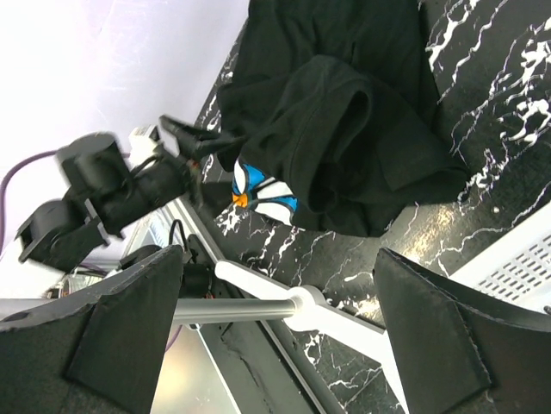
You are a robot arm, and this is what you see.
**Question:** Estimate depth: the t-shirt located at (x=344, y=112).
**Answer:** Around 0.297 meters

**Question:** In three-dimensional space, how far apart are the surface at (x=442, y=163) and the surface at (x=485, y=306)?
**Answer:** Around 0.281 meters

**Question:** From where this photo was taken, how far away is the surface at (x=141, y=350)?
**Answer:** Around 0.108 meters

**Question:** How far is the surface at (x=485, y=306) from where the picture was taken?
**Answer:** Around 0.081 meters

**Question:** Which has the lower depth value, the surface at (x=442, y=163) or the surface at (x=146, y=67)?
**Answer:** The surface at (x=442, y=163)

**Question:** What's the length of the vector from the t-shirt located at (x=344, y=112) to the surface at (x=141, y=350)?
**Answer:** Around 0.252 meters

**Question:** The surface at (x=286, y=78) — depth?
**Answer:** Around 0.454 meters

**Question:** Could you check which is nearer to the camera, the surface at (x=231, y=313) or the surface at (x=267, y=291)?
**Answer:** The surface at (x=231, y=313)

